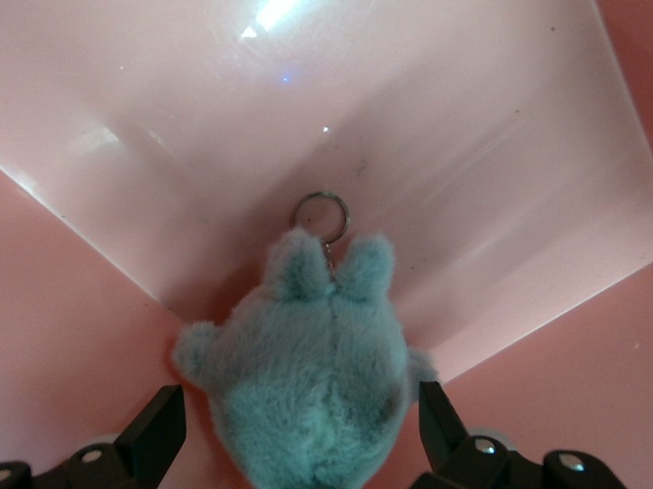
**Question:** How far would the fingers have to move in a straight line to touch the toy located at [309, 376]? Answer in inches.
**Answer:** The straight-line distance between the gripper tips and the toy located at [309, 376] is 1.5 inches.

